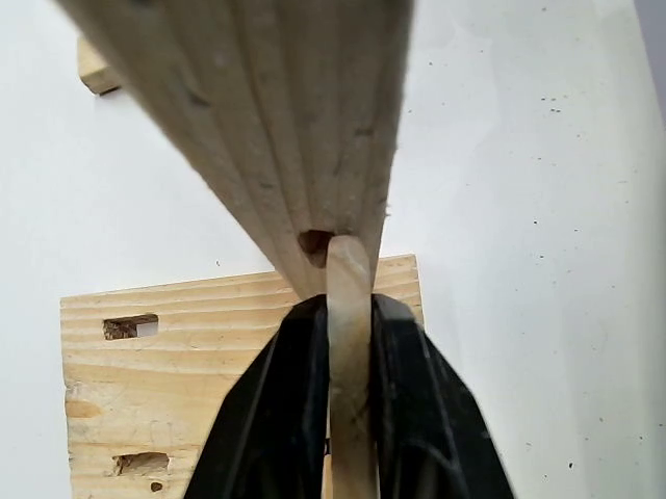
estimated depth of the thin held crossbar at (350, 358) (inches) = 3.1
the spot at (88, 315) camera range (inches) = 6.7
the spot at (19, 262) depth estimate (inches) = 9.7
camera depth of the spot at (542, 310) (inches) = 8.3
true distance the thin held crossbar at (350, 358) to the spot at (19, 262) (inches) = 12.1
the spot at (337, 209) range from camera (inches) = 2.9
nearer item, the spot at (88, 286) vs the spot at (369, 252) = spot at (369, 252)
